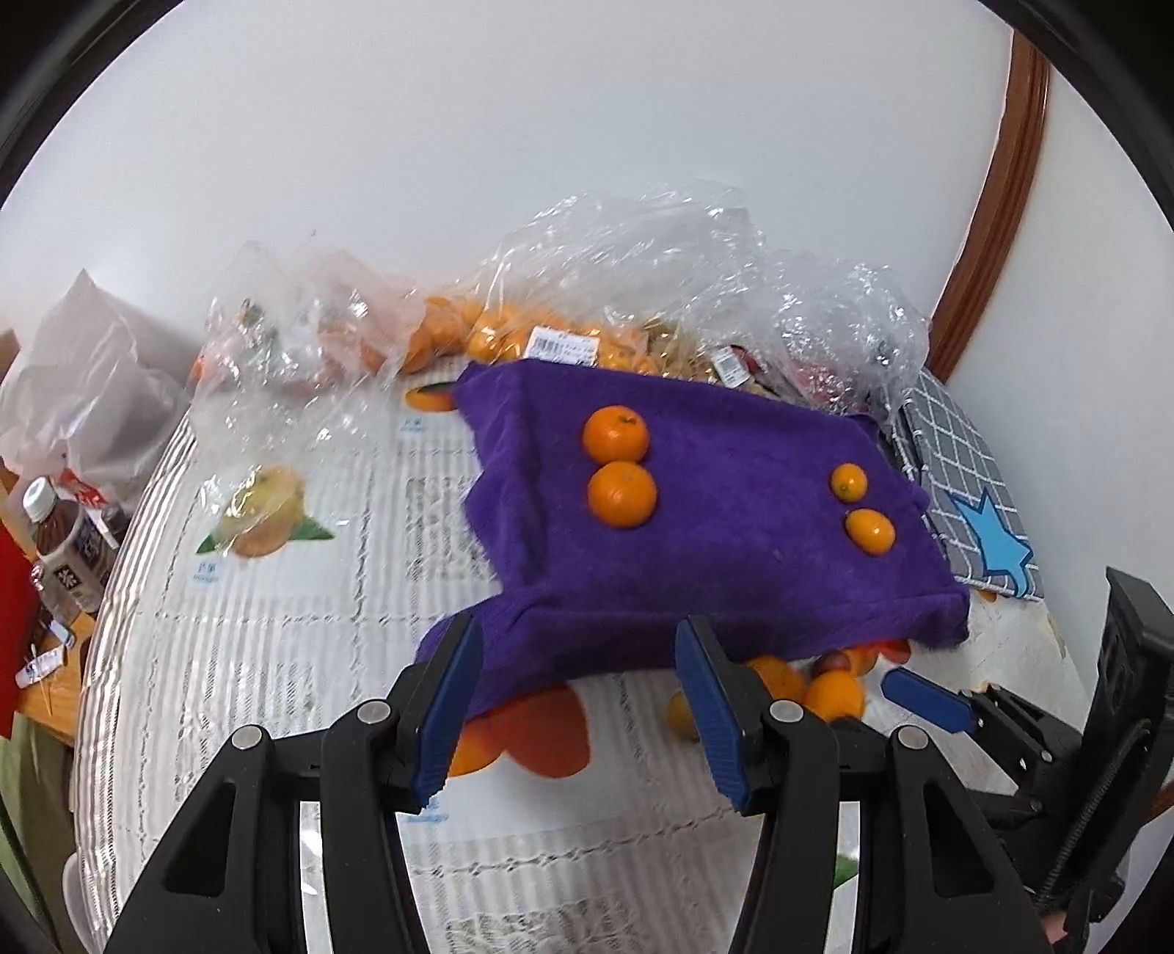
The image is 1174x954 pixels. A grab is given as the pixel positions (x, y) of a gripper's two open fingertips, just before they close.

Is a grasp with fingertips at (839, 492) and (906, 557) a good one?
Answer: No

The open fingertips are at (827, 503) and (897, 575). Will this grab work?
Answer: Yes

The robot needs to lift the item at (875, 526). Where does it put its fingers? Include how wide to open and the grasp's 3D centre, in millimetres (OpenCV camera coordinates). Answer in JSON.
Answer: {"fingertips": [[833, 519], [891, 558]], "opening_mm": 62, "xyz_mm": [220, 23, 300]}

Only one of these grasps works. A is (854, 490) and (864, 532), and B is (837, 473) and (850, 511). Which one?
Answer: B

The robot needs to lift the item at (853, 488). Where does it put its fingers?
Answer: [[823, 478], [864, 505]]

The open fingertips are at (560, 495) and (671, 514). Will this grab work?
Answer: Yes

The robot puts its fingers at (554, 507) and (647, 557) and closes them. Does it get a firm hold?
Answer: No

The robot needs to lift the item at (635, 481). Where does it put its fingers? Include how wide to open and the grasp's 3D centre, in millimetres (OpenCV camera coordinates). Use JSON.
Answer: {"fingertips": [[558, 473], [680, 542]], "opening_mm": 85, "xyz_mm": [23, -1, 268]}

